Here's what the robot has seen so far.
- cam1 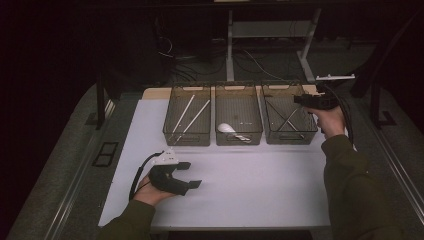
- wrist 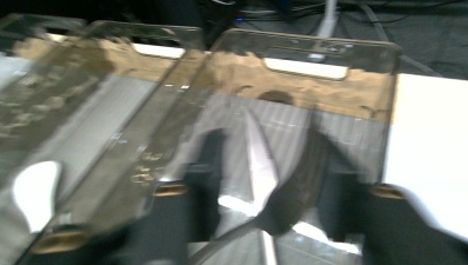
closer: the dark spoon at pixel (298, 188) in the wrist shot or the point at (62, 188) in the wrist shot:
the dark spoon at pixel (298, 188) in the wrist shot
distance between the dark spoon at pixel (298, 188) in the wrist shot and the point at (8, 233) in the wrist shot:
27.7 cm
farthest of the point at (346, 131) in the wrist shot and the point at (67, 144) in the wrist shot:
the point at (67, 144) in the wrist shot
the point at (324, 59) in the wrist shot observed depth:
23.9 cm
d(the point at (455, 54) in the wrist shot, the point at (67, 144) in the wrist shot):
145.7 cm
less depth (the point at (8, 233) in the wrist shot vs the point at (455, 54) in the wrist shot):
the point at (8, 233) in the wrist shot
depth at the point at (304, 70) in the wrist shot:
25.9 cm
